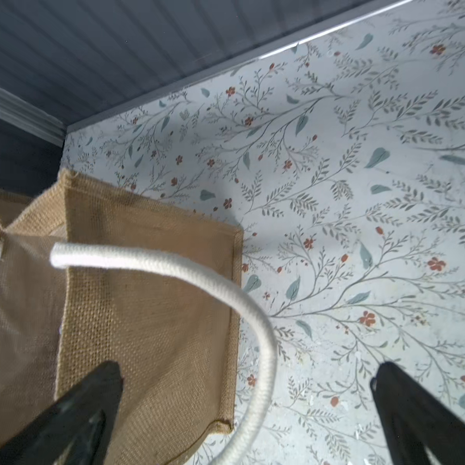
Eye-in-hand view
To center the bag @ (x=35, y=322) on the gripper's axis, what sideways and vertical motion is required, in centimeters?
24.0 centimeters to the left / 12.8 centimeters down.

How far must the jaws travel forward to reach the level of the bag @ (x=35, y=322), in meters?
About 0.150 meters.

